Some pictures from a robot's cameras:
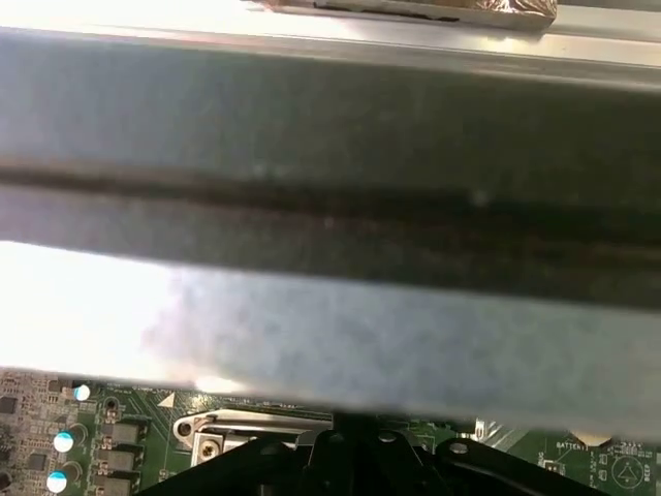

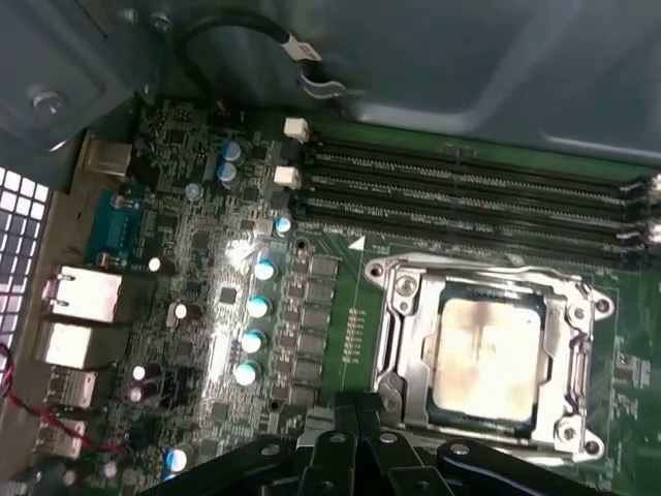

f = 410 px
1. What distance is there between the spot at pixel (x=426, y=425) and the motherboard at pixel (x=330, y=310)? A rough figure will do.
6 cm
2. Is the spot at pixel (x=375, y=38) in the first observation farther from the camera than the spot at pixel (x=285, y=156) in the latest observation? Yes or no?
yes
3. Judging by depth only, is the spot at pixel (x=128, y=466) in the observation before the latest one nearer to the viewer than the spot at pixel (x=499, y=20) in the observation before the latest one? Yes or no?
yes
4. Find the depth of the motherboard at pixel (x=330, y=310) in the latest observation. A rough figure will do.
17 cm
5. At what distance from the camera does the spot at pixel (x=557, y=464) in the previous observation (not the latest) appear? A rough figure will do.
16 cm
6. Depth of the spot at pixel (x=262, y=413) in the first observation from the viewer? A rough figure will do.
17 cm
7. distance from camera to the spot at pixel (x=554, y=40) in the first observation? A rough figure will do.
21 cm
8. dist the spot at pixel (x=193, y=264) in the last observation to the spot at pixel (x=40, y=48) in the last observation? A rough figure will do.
9 cm
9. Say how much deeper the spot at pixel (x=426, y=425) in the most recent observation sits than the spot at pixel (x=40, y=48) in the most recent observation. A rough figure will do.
6 cm
